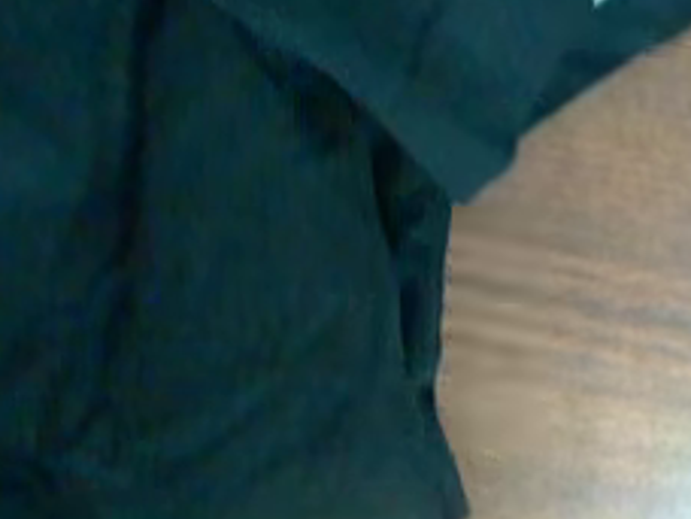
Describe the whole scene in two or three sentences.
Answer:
A dark blue-green piece of fabric, which looks like a garment, fills the left and top of the view. It has folds and creases and lies on a brown surface with a wood-like grain. The image is rather blurry, and the surface looks paler toward the bottom right.
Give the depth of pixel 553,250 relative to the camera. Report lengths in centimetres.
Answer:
33.3 centimeters
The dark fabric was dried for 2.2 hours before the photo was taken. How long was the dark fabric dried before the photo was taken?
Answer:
The dark fabric was dried for 2.2 hours.
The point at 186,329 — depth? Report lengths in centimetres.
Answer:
30.9 centimeters
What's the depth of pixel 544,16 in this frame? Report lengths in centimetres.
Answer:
29.1 centimeters
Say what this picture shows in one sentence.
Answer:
The picture shows a blurry close-up of dark teal fabric lying on a brown, wood-grained surface.
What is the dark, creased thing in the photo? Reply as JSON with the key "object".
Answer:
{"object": "cloth"}
